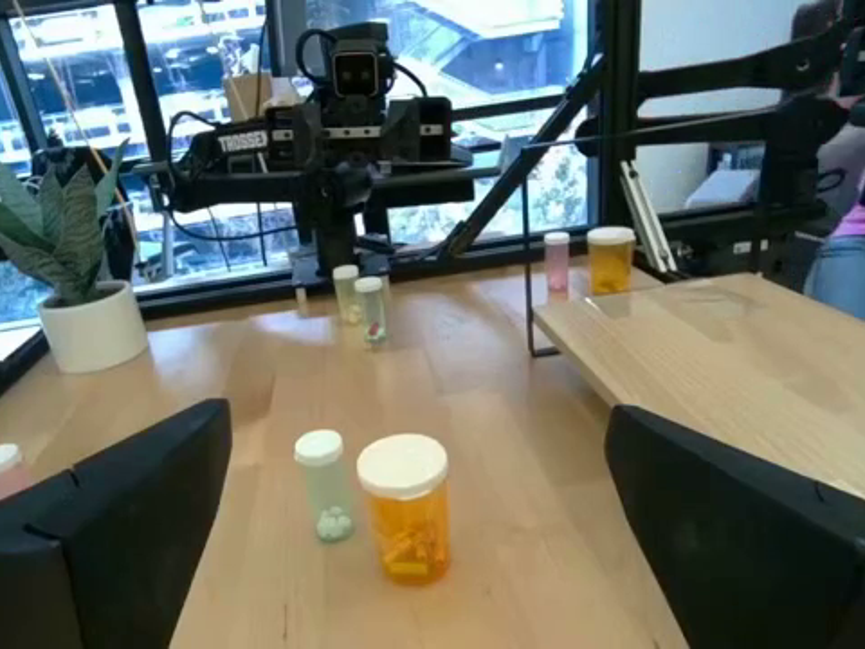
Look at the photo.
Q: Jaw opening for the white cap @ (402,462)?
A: About 45 mm across.
